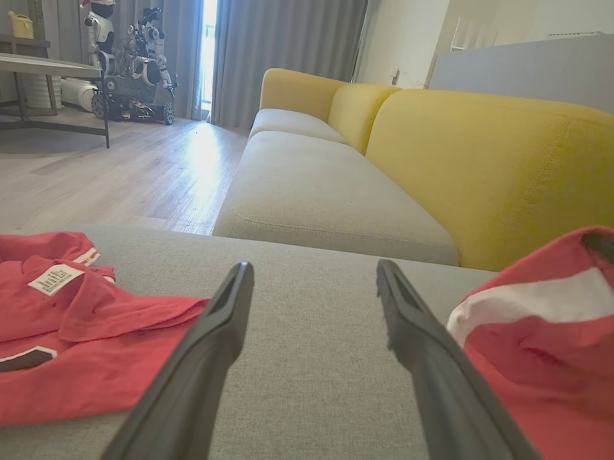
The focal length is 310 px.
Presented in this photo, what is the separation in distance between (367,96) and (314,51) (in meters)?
2.00

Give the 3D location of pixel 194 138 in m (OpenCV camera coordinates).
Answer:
(-0.957, -0.774, 2.704)

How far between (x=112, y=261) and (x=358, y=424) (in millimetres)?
317

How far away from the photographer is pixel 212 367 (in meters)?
0.07

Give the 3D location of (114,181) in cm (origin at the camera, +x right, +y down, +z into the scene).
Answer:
(-94.3, -23.7, 154.8)

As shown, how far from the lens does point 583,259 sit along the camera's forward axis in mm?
239

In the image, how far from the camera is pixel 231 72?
3.42 meters

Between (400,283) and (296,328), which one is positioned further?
(296,328)

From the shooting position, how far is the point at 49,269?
0.798 ft

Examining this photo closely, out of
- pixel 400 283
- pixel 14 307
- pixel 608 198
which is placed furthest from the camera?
pixel 608 198

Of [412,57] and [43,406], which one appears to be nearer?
[43,406]

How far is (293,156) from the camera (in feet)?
3.58

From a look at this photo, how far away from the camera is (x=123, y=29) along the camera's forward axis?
3.08 meters

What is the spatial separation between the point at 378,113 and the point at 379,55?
1.42 meters

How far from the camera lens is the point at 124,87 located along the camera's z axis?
287.8 cm

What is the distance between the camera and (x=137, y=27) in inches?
114.12

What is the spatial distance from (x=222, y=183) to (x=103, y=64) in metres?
2.18

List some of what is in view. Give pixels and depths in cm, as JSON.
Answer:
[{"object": "curtains", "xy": [287, 39], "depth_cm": 334.6}, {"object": "metal-legged table", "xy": [18, 63], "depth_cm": 149.5}]
